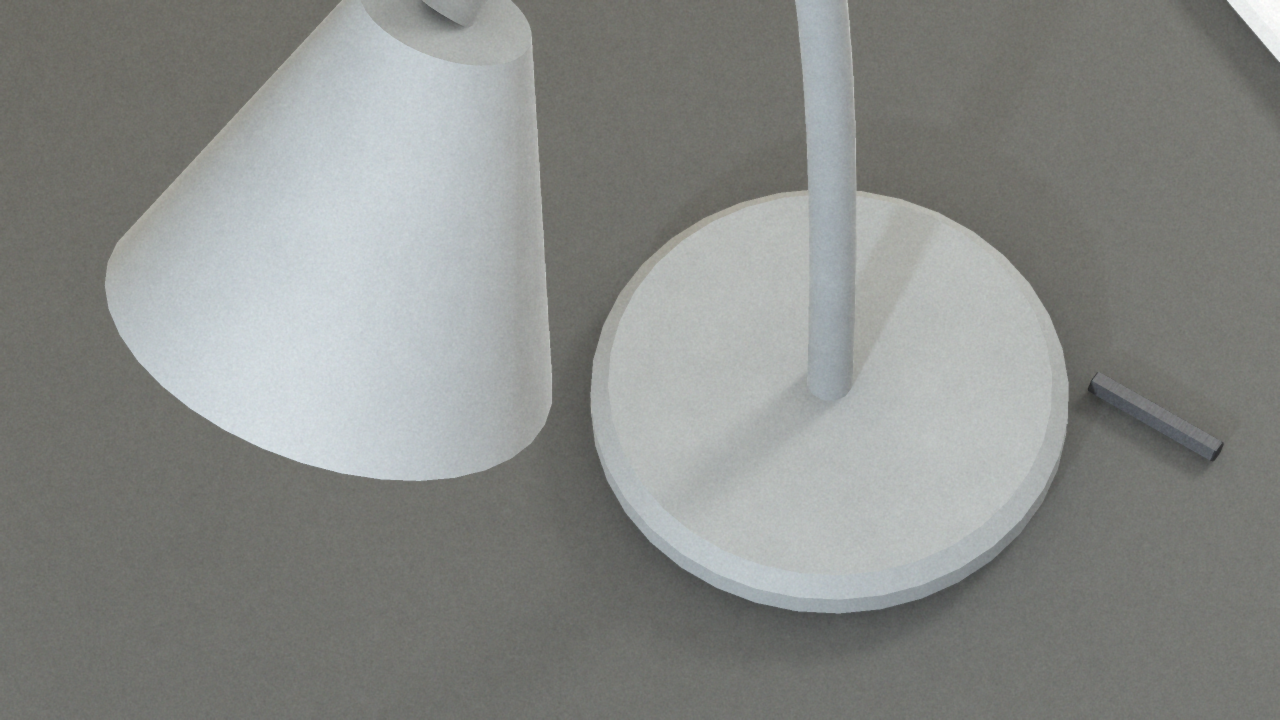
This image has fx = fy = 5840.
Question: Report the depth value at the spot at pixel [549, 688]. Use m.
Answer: The depth is 1.63 metres.

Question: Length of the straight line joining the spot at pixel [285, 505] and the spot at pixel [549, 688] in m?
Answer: About 0.10 metres apart.

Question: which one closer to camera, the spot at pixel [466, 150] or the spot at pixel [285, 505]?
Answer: The spot at pixel [466, 150] is in front.

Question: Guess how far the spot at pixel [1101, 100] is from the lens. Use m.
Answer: The spot at pixel [1101, 100] sits about 1.73 metres away.

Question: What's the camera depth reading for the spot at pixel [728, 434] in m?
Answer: About 1.65 metres.

